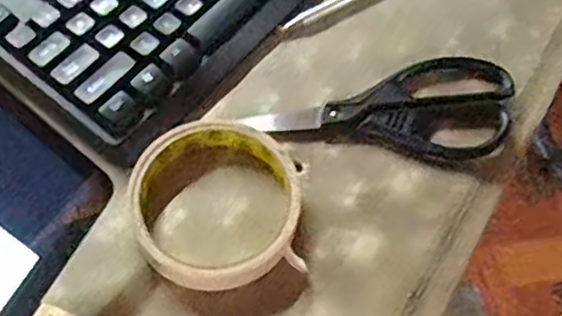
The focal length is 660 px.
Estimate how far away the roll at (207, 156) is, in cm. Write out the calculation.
Endpoints: (129, 203), (302, 203)
Actual span ~ 8.9 cm
Span in the image = 302 - 129 = 173 px
Distance = focal length * actual span / span in the image = 660 * 8.9 / 173 = 34.0 cm
